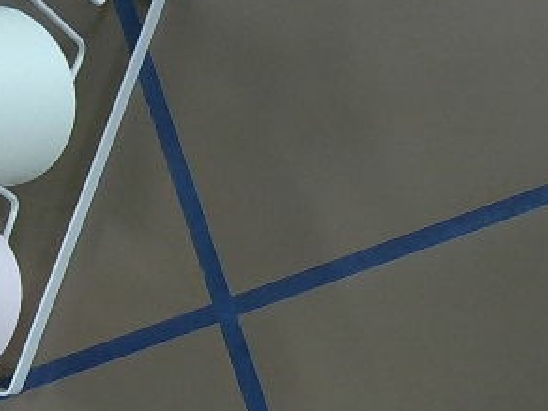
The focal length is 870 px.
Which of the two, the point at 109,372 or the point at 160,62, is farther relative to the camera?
the point at 160,62

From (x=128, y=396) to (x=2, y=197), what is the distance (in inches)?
4.79

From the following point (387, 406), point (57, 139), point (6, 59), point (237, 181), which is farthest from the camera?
point (237, 181)

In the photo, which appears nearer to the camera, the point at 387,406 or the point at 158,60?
the point at 387,406

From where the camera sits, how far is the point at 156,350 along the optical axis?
1.430 ft

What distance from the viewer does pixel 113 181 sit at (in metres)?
0.454

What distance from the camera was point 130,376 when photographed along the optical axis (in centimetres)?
43.5

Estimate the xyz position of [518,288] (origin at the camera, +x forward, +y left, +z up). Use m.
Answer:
(0.424, -0.120, -0.041)

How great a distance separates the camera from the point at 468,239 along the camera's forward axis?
43.1 cm

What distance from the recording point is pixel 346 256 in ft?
1.428

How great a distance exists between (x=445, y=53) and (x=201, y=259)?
16.4 centimetres

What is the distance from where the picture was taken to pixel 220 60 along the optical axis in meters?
0.461

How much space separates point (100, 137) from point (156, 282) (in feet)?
0.267

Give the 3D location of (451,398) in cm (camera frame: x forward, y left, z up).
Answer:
(41.7, -8.6, -9.4)

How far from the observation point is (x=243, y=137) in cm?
45.2

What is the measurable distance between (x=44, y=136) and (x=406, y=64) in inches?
7.54

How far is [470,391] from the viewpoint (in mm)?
417

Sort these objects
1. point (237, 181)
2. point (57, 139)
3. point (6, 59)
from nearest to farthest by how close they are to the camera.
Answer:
1. point (6, 59)
2. point (57, 139)
3. point (237, 181)

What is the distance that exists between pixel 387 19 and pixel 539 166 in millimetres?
109

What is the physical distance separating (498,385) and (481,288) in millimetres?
48

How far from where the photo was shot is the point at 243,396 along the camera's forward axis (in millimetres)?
427

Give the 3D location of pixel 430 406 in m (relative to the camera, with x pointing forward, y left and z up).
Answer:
(0.418, -0.076, -0.097)

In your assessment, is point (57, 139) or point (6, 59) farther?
point (57, 139)
